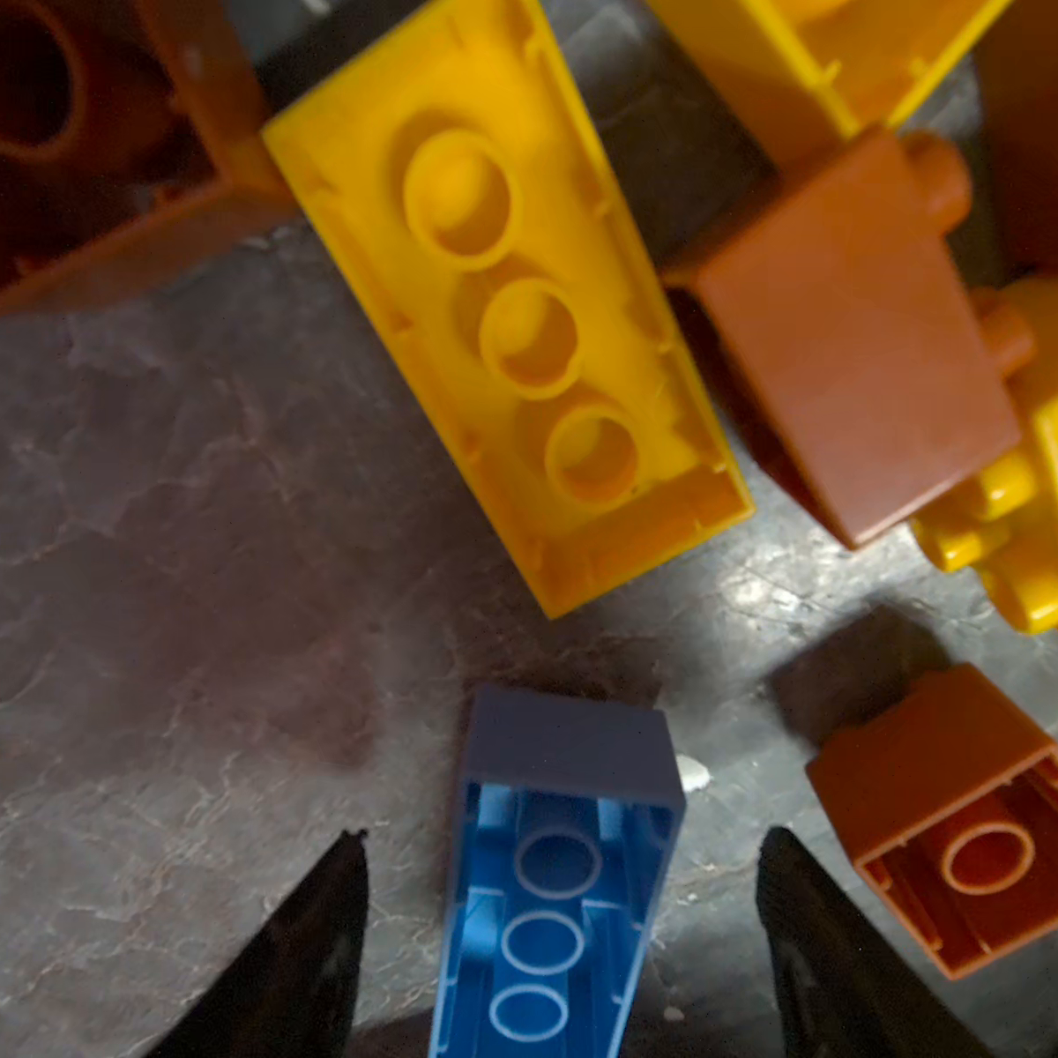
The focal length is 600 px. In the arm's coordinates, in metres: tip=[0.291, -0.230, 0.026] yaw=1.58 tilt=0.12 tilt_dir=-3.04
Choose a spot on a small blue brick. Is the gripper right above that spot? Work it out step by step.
Small blue brick: at (563, 914)
Spot straight below the gripper: (559, 869)
Offset right in the image ≈ 0.001 m
Offset up in the image ≈ -0.005 m
Image right, in the arm's axes = (cos(yaw), sin(yaw)) = (cos(1.58), sin(1.58)) = (-0.009, 1.000)
Image up, in the arm's axes = (-sin(yaw), cos(yaw)) = (-1.000, -0.009)
Move = offset right * image right + offset up * image up = 0.001 * (-0.009, 1.000) + (-0.005) * (-1.000, -0.009) = (0.005, 0.001) m
Target = tip + move = (0.291, -0.230) + (0.005, 0.001) = (0.296, -0.229) m
Length of the move = sqrt(0.005^2 + 0.001^2) = 0.005 m
Lined up (within 0.02 m)? 0.005 < 0.02, so yes
